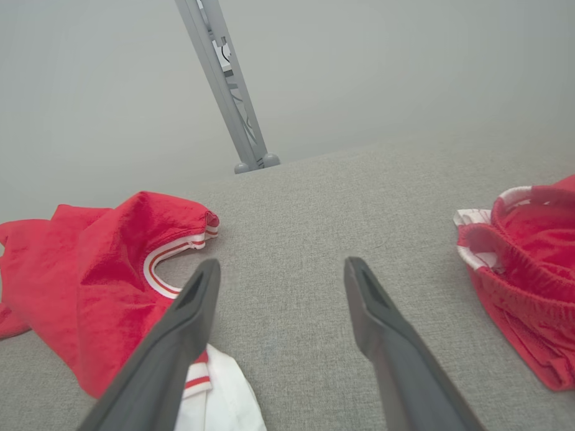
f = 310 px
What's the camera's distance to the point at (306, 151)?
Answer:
Approximately 30.2 in.
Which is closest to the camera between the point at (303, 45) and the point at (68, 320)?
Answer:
It's the point at (68, 320).
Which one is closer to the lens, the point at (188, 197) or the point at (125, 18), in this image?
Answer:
The point at (188, 197) is closer to the camera.
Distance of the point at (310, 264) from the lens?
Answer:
Roughly 10.4 in from the viewpoint.
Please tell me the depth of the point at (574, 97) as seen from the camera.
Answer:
It's 26.8 in away.
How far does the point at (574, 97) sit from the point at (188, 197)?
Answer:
The distance is about 33.7 in.
